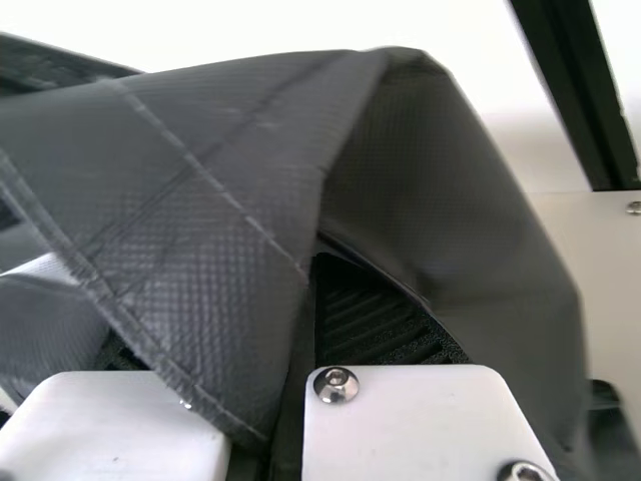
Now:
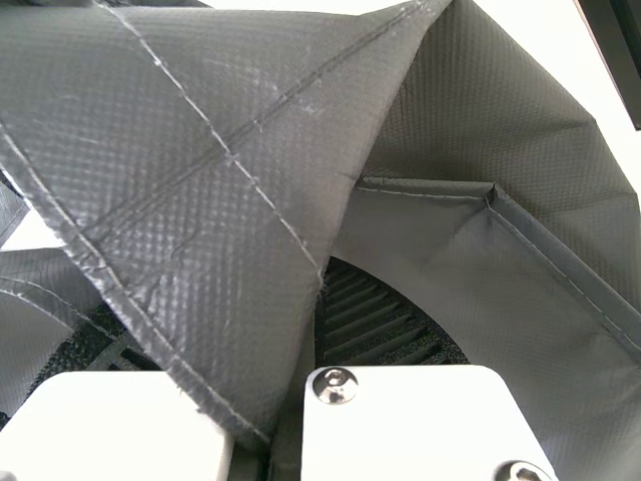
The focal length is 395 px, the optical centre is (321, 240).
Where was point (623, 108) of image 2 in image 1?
[576, 169]
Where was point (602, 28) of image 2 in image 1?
[555, 95]
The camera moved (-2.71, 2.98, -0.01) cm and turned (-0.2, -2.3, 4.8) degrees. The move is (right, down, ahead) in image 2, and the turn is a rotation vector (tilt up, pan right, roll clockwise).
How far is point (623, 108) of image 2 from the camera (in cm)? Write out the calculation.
Same point in image 1: (576, 169)
Lens distortion: small
Without the rotation = (576, 169) rotated by (0.2, 2.3, -4.8) degrees = (592, 143)
Shift in y = 143 - 108 = 35 px
Pixels from centre = 143 - 240 = -97 px
Depth = (focal length * move down - pixels from centre * move ahead) / shift = (395 * 2.98 - (-97) * (-0.01)) / 35 = (1177.1 - 0.97) / 35 = 1176.13 / 35 = 33.6 cm
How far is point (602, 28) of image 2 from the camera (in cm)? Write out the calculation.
Same point in image 1: (555, 95)
Lens distortion: small
Without the rotation = (555, 95) rotated by (0.2, 2.3, -4.8) degrees = (564, 70)
Shift in y = 70 - 28 = 42 px
Pixels from centre = 70 - 240 = -170 px
Depth = (focal length * move down - pixels from centre * move ahead) / shift = (395 * 2.98 - (-170) * (-0.01)) / 42 = (1177.1 - 1.7) / 42 = 1175.4 / 42 = 28.0 cm
